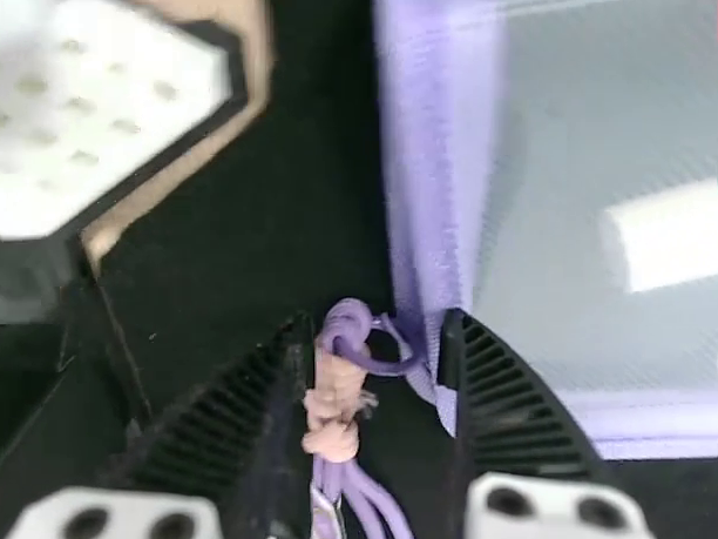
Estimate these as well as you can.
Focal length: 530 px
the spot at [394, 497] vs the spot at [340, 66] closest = the spot at [340, 66]
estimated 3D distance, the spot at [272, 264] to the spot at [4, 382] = 3.1 inches
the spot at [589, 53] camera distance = 4.3 inches
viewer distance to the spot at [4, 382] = 5.6 inches
